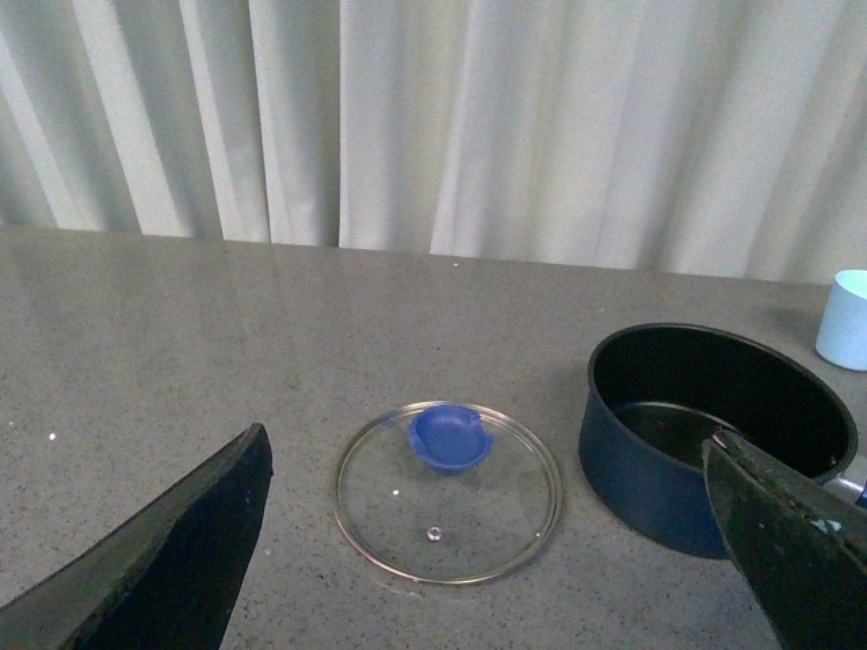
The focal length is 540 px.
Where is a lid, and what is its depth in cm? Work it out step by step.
Pixel: (450, 490)
Edge pixels: (336, 493), (561, 493)
Size in the image = 561 - 336 = 225 px
Physical size: about 16.4 cm
Depth = focal length * physical size / size in the image = 540 * 16.4 / 225 = 39.4 cm
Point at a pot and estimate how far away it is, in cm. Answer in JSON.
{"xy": [669, 385], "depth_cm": 46.6}
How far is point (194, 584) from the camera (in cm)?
7.5
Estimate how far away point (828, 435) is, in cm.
35.9
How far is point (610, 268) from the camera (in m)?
0.727
